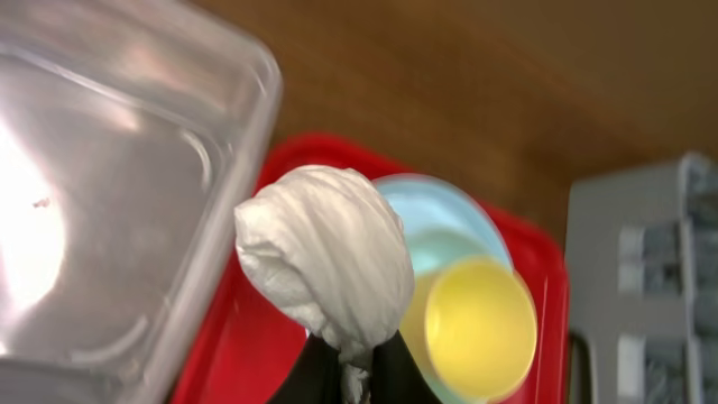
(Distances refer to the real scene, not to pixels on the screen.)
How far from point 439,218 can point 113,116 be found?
0.827ft

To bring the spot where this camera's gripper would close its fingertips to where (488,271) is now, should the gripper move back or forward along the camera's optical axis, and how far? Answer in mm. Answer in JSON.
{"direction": "forward", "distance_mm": 113}

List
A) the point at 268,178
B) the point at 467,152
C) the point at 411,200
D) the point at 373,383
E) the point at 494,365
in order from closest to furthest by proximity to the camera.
the point at 373,383 < the point at 494,365 < the point at 268,178 < the point at 411,200 < the point at 467,152

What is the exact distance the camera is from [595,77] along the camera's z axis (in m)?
0.432

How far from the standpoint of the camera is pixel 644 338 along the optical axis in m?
0.287

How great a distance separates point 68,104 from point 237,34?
0.128 meters

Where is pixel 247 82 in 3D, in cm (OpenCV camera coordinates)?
(-8.7, -9.3, 28.1)

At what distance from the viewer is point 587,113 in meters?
0.452

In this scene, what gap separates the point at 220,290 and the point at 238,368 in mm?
51

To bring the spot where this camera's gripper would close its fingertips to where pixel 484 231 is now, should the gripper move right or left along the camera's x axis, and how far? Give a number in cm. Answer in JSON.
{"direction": "right", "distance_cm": 10.7}

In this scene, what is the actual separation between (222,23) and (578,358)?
416mm

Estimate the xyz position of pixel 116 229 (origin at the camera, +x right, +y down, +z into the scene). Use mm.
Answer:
(-150, 16, 222)

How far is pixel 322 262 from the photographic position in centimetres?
6.2

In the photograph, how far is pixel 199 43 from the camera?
273 millimetres

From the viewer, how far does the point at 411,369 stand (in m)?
0.065

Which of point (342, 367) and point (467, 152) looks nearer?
point (342, 367)

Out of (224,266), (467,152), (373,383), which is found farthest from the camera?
(467,152)

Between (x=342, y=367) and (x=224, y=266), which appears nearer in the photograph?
(x=342, y=367)

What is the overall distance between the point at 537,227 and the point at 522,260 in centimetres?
4.9

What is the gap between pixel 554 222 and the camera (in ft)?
1.255

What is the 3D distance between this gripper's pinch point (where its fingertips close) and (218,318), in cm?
16.3

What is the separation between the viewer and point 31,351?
0.193 m

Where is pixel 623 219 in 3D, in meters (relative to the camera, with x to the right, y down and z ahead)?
(0.248, 0.015, 0.339)

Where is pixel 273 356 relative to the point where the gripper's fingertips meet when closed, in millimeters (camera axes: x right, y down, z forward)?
(-56, 67, 145)

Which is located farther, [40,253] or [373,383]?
[40,253]

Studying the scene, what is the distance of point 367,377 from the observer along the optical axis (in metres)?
0.075

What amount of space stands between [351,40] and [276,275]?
1.031ft
